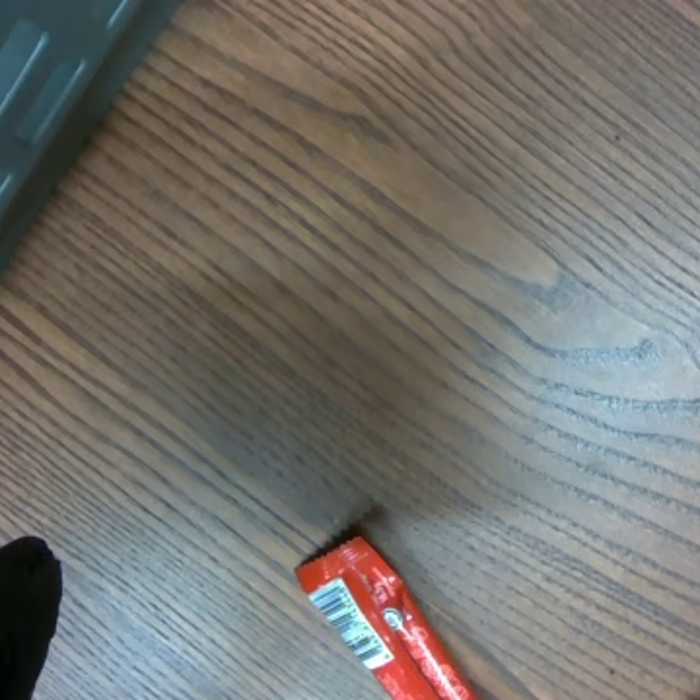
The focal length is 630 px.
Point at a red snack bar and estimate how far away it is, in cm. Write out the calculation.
Pixel: (380, 627)
Edges: (358, 656), (416, 607)
Size in pixels = √((416 − 358)² + (656 − 607)²) = 76 px
Physical size ≈ 2.7 cm
Distance = focal length × physical size ÷ size in pixels = 630 × 2.7 ÷ 76 = 22.4 cm
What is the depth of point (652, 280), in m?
0.211
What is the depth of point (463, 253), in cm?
21.3
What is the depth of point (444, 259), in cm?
21.4
